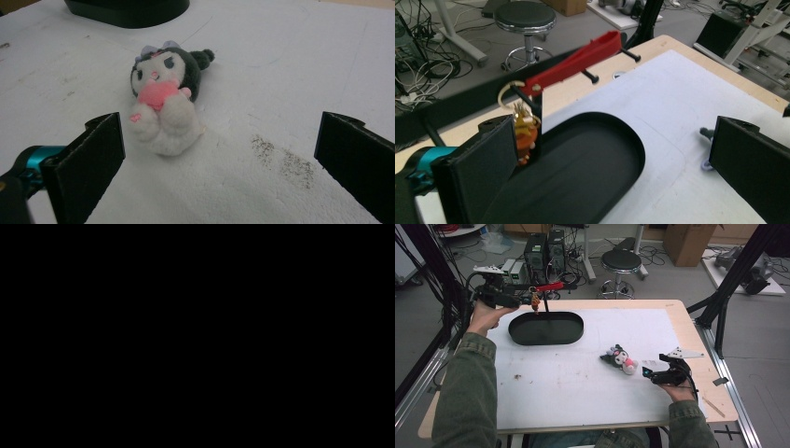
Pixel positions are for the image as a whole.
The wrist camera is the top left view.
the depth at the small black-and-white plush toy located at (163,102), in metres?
0.140 m

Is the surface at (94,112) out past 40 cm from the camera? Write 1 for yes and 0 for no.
0

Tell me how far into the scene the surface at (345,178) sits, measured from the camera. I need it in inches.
3.0 in

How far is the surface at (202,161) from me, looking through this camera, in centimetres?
16.3 cm

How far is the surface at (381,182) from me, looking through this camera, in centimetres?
6.2 cm

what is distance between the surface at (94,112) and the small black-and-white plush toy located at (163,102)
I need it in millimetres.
113 mm

